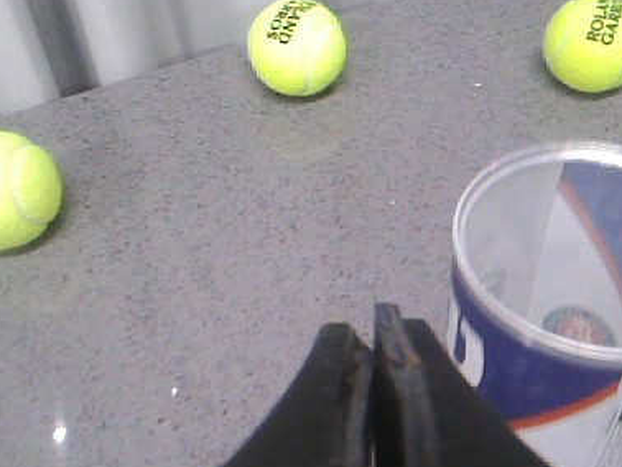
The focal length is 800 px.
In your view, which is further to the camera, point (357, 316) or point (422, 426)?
point (357, 316)

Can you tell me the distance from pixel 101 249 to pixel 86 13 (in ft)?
0.591

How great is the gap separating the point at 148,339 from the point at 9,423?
7.7cm

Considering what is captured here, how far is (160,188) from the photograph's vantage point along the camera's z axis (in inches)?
20.55

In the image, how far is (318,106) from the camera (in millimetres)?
565

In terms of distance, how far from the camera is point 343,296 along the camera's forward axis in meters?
0.456

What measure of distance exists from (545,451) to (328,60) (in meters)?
0.353

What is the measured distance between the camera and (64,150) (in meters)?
0.551

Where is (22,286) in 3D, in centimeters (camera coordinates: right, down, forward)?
(-16.3, 3.0, 47.6)

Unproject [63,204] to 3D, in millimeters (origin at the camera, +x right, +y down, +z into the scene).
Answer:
(-154, -18, 517)

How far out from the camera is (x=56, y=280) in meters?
0.477

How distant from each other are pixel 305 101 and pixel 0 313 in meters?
0.239

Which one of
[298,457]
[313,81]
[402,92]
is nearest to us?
[298,457]

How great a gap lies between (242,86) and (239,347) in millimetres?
222

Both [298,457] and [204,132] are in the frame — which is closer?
[298,457]

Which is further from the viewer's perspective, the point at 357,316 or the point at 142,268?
the point at 142,268

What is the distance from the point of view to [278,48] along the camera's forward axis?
0.527m

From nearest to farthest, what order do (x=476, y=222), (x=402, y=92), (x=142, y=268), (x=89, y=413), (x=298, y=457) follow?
(x=298, y=457), (x=476, y=222), (x=89, y=413), (x=142, y=268), (x=402, y=92)

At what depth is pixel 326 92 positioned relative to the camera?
57.4 cm

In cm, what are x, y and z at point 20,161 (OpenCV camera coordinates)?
(-16.0, -4.0, 45.9)

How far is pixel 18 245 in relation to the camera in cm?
48.2

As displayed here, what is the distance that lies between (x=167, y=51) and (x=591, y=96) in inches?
12.42

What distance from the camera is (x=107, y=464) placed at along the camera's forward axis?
401 mm
